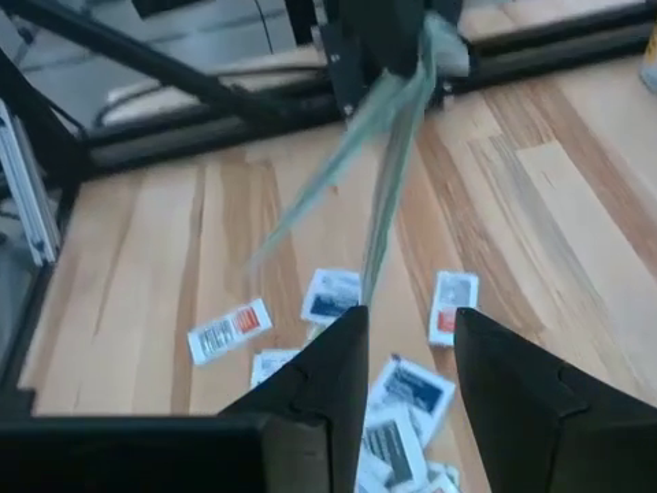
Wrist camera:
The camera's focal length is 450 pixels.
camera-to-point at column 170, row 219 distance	45 cm
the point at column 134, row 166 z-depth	51 cm
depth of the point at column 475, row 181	40 cm
